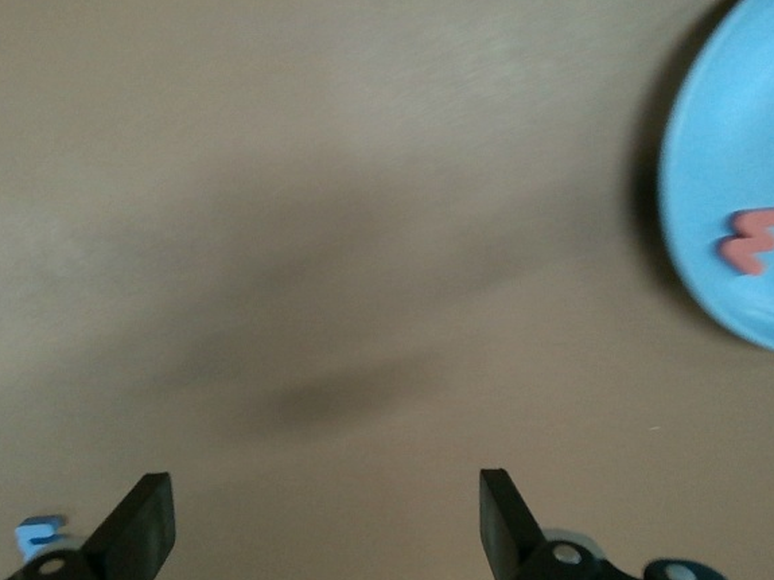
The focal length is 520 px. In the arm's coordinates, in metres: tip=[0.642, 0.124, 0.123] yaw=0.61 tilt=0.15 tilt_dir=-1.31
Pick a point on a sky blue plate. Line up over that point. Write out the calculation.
Sky blue plate: at (738, 139)
Spot straight below the gripper: (351, 338)
Gap right in the image ≈ 0.191 m
Gap up in the image ≈ 0.104 m
Image right, in the arm's axes = (cos(yaw), sin(yaw)) = (cos(0.61), sin(0.61)) = (0.820, 0.573)
Image up, in the arm's axes = (-sin(yaw), cos(yaw)) = (-0.573, 0.820)
Move = gap right * image right + gap up * image up = 0.191 * (0.820, 0.573) + 0.104 * (-0.573, 0.820) = (0.097, 0.195) m
New position = tip + move = (0.642, 0.124) + (0.097, 0.195) = (0.739, 0.319) m
Length of the move = sqrt(0.097^2 + 0.195^2) = 0.218 m
Lined up before moving (within 0.02 m)? 0.218 >= 0.02, so no
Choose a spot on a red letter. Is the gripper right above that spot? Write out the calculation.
Red letter: at (753, 238)
Spot straight below the gripper: (351, 338)
Gap right in the image ≈ 0.203 m
Gap up in the image ≈ 0.056 m
Image right, in the arm's axes = (cos(yaw), sin(yaw)) = (cos(0.61), sin(0.61)) = (0.820, 0.573)
Image up, in the arm's axes = (-sin(yaw), cos(yaw)) = (-0.573, 0.820)
Move = gap right * image right + gap up * image up = 0.203 * (0.820, 0.573) + 0.056 * (-0.573, 0.820) = (0.134, 0.162) m
New position = tip + move = (0.642, 0.124) + (0.134, 0.162) = (0.776, 0.286) m
Length of the move = sqrt(0.134^2 + 0.162^2) = 0.210 m
Lined up (within 0.02 m)? 0.210 >= 0.02, so no
